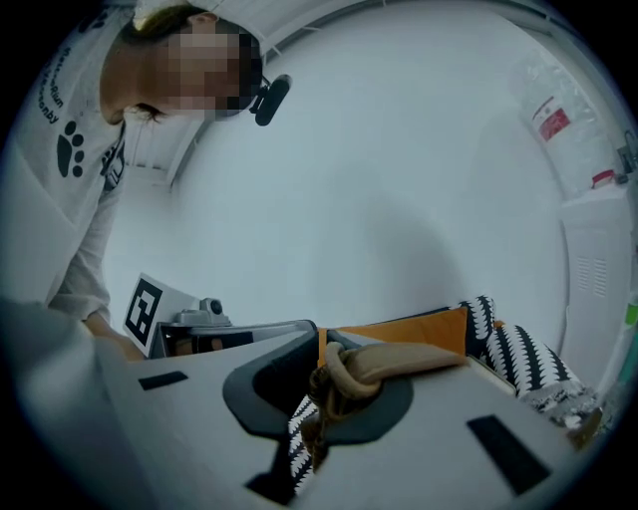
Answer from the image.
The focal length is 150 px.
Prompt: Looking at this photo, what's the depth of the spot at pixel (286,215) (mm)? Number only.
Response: 676

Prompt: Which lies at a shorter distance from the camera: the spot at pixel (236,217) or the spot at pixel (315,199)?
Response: spot at pixel (315,199)

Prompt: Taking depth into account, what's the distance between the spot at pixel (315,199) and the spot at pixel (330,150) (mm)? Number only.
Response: 218

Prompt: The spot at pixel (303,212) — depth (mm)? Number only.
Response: 633

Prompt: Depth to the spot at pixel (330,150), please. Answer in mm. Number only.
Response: 547

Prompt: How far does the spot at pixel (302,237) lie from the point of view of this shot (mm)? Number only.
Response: 647

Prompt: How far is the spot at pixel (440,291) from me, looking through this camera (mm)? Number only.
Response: 424

